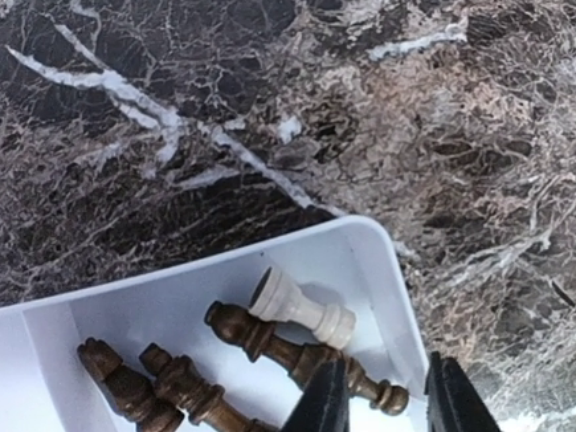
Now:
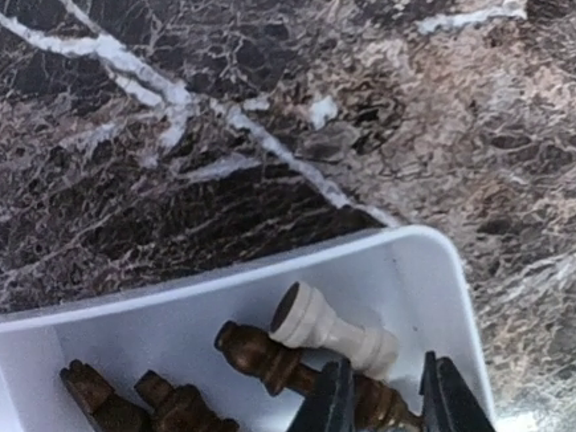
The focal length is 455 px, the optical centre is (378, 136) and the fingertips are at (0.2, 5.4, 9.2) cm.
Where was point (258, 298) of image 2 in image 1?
[238, 280]
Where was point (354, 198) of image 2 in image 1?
[316, 199]
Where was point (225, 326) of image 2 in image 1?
[213, 305]
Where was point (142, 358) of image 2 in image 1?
[145, 331]
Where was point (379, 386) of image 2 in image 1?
[340, 355]
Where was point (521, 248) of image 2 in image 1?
[464, 240]
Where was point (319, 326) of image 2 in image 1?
[288, 302]
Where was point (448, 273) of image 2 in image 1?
[384, 254]
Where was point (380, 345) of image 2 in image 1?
[340, 319]
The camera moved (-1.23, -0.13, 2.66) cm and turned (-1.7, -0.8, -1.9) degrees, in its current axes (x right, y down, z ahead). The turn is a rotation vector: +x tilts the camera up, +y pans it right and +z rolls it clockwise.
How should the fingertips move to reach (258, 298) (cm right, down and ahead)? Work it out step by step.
In image 1: (238, 280)
Lens distortion: large, but it mostly cancels out here
Corrected for the turn = (238, 280) rotated by (1.7, 0.8, 1.9) degrees = (242, 260)
Parallax in y = 260 - 298 = -38 px
Pixels from centre = 260 - 136 = 124 px
Depth = (focal length × move down - pixels from centre × move ahead) / parallax = (455 × (-0.13) - 124 × 2.66) / (-38) = (-59.15 - 329.84) / (-38) = -388.99 / (-38) = 10.2 cm
Right of the camera ≈ -2.9 cm
Down from the camera ≈ 3.9 cm
Offset = (right, down, depth) - fingertips = (-2.9, 3.9, 10.2) - (0.2, 5.4, 9.2) = (-3.1, -1.5, 1.0) cm
Between the fingers? maybe
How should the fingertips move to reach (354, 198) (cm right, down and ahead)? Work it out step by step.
In image 1: (316, 199)
Lens distortion: small
Corrected for the turn = (316, 199) rotated by (1.7, 0.8, 1.9) degrees = (321, 183)
Parallax in x = 321 - 354 = -33 px
Pixels from centre = 321 - 378 = -57 px
Depth = (focal length × move right - pixels from centre × move ahead) / parallax = (455 × (-1.23) - (-57) × 2.66) / (-33) = (-559.65 - (-151.62)) / (-33) = -408.03 / (-33) = 12.4 cm
Right of the camera = (x - centre x) × depth / focal length = (354 - 378) × 12.4 / 455 = -0.7 cm
Down from the camera = (y - centre y) × depth / focal length = (198 - 136) × 12.4 / 455 = 1.7 cm
Offset = (right, down, depth) - fingertips = (-0.7, 1.7, 12.4) - (0.2, 5.4, 9.2) = (-0.9, -3.7, 3.2) cm
Between the fingers? no
